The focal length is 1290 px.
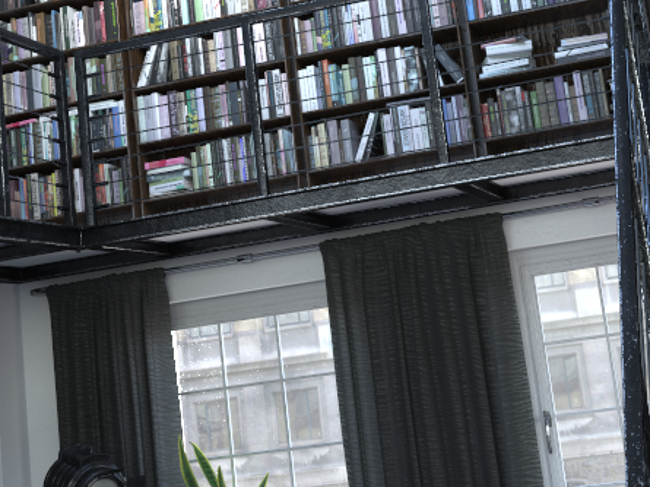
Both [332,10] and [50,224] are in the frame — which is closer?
[50,224]

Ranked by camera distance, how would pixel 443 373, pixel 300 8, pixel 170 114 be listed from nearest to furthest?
pixel 300 8 < pixel 443 373 < pixel 170 114

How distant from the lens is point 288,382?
268 inches

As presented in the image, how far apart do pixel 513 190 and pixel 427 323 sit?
30.2 inches

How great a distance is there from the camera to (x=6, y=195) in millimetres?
5513

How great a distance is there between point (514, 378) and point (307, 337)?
1174 millimetres

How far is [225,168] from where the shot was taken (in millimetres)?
6564

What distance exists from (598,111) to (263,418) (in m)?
2.36

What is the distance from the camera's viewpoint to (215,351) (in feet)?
22.8

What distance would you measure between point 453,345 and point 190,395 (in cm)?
153

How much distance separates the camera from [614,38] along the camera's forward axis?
10.9 ft

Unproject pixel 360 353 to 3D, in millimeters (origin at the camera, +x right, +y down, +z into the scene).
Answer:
(175, 526, 6414)

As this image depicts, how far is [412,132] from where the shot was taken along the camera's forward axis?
6.24 m

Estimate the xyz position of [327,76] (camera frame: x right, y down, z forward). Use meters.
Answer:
(0.01, -0.83, 6.41)

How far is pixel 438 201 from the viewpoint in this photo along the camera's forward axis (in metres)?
6.39

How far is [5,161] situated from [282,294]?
1818mm

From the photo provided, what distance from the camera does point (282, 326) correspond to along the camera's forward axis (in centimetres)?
684

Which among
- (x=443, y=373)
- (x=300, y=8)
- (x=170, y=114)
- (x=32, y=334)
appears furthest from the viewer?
(x=32, y=334)

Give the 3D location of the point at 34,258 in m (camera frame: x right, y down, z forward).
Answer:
(-1.48, 0.06, 6.80)

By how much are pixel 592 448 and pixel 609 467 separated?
0.39ft

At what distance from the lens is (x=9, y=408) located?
23.0ft
